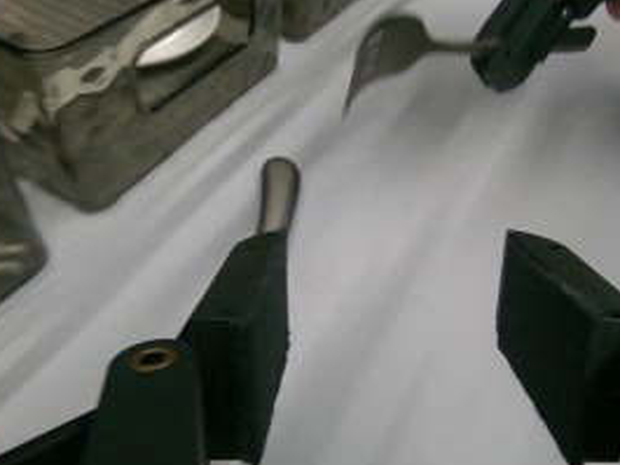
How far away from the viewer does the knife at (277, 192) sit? 23.5 cm
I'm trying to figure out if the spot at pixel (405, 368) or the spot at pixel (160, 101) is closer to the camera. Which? the spot at pixel (405, 368)
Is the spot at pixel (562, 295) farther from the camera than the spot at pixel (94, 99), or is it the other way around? the spot at pixel (94, 99)
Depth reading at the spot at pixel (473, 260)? 22.7 cm
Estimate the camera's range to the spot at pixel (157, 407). 6.2 cm
